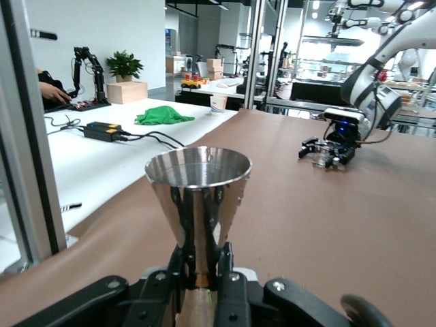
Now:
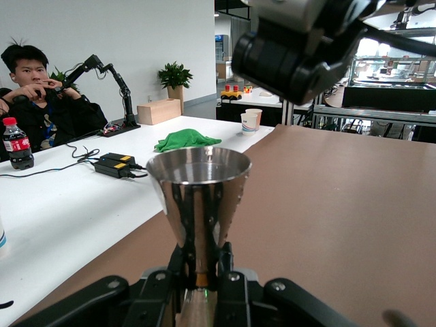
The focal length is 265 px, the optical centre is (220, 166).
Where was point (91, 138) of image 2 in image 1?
[64, 111]
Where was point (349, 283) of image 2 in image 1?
[316, 198]
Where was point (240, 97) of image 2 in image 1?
[199, 86]
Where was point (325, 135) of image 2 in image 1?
[281, 117]
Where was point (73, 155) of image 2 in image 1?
[53, 124]
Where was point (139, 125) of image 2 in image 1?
[109, 103]
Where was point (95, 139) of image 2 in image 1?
[69, 112]
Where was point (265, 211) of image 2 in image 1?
hidden
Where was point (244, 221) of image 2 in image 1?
hidden
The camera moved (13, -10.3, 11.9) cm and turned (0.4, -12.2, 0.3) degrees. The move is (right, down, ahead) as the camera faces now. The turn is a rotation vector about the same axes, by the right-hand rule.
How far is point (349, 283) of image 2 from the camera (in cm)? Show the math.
In image 1: (316, 198)
Lens distortion: small
Corrected for the turn = (316, 198) rotated by (-0.4, 12.2, -0.3) degrees = (387, 203)
Parallax in y = 203 − 283 = -80 px
Pixels from centre = 203 − 166 = 37 px
Depth = (focal length × move down − pixels from centre × move ahead) / parallax = (265 × (-10.3) − 37 × 11.9) / (-80) = (-2729.5 − 440.3) / (-80) = -3169.8 / (-80) = 39.6 cm
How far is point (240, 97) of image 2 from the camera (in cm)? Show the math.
In image 1: (199, 86)
Lens distortion: small
Corrected for the turn = (199, 86) rotated by (-0.4, 12.2, -0.3) degrees = (255, 88)
Parallax in x = 255 − 240 = 15 px
Pixels from centre = 255 − 220 = 35 px
Depth = (focal length × move right − pixels from centre × move ahead) / parallax = (265 × 13 − 35 × 11.9) / 15 = (3445 − 416.5) / 15 = 3028.5 / 15 = 201.9 cm
